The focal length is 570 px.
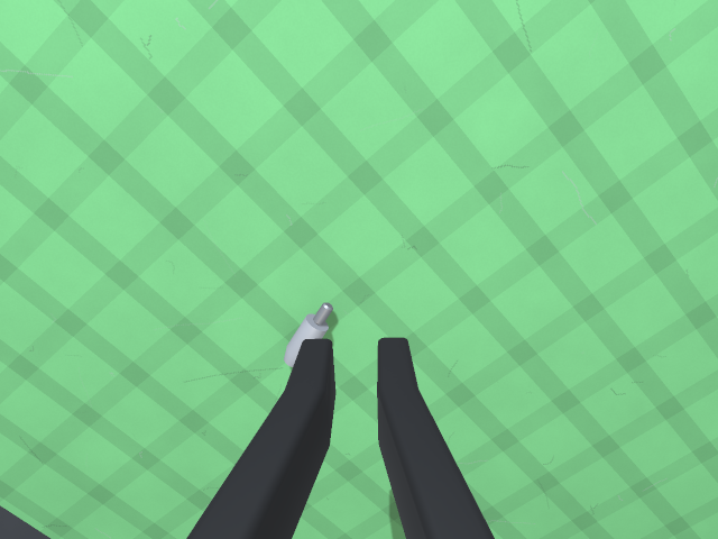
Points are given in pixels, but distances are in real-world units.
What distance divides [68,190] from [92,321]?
0.216 feet

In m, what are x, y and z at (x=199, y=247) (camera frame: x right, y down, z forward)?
(-0.073, -0.010, 0.267)

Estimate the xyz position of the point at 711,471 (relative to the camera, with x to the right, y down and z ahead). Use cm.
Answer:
(19.6, 11.2, 30.4)

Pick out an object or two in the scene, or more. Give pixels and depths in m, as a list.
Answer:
- plug (307,330): 0.268 m

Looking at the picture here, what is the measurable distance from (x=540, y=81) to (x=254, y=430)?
0.732 ft

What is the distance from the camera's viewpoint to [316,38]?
227 mm

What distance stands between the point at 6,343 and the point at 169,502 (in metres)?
0.123

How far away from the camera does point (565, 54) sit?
0.223 m

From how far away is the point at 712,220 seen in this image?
24.6 cm

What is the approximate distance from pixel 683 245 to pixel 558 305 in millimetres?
63

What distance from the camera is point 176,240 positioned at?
0.267 meters

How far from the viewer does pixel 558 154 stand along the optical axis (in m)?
0.239

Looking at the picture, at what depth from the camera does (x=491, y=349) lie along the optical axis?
0.919ft

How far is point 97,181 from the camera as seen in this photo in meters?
0.257

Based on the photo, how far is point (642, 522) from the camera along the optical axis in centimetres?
32.2
